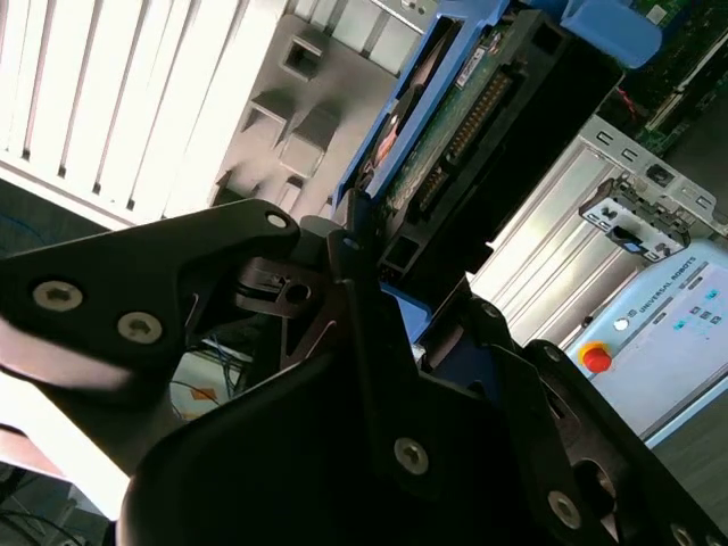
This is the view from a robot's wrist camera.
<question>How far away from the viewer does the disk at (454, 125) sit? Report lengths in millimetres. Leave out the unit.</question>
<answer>114</answer>
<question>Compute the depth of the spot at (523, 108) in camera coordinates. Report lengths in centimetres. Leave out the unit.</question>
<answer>10.7</answer>
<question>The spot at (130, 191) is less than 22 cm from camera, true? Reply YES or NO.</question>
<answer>NO.</answer>
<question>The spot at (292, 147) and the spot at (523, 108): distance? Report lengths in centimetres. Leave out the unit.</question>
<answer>24.6</answer>
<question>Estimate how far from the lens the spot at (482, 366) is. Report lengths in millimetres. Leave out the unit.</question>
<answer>105</answer>
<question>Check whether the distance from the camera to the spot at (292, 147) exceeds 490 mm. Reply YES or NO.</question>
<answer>NO.</answer>
